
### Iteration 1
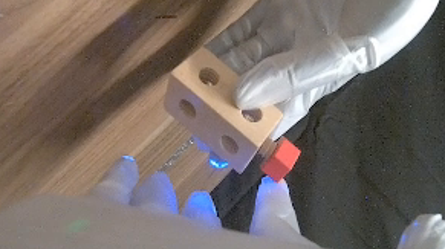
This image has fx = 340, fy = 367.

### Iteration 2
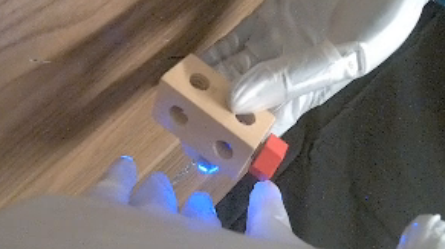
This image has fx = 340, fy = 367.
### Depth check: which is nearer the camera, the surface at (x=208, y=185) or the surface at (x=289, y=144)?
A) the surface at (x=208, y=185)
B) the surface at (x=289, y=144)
A

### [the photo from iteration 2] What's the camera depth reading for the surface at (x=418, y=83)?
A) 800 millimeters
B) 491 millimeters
A

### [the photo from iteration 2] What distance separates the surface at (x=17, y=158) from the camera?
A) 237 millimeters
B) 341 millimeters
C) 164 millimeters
A

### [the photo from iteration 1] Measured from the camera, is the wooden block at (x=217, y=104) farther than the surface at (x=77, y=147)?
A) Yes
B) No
B

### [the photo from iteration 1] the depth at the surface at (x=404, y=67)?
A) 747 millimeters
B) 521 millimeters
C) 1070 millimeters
A

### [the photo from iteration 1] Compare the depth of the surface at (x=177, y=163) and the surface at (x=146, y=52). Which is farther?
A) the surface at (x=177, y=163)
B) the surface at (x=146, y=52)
A

